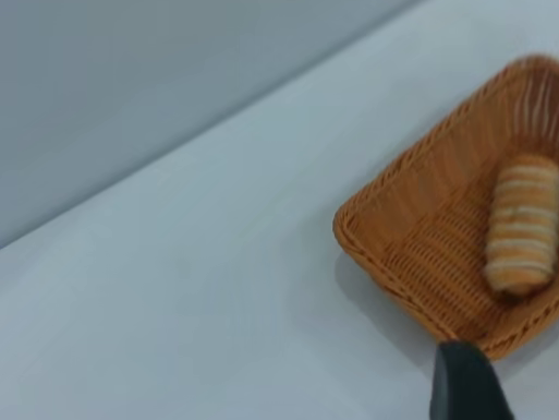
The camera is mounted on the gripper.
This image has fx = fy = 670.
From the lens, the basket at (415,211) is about 68.0 cm away.
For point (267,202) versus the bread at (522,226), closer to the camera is the bread at (522,226).
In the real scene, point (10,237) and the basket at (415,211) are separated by 47.4 cm, point to point.
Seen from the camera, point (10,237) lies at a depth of 80.5 cm.
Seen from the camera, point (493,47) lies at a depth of 81.1 cm.
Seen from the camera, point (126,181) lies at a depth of 81.1 cm.
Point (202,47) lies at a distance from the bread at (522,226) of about 39.7 cm.
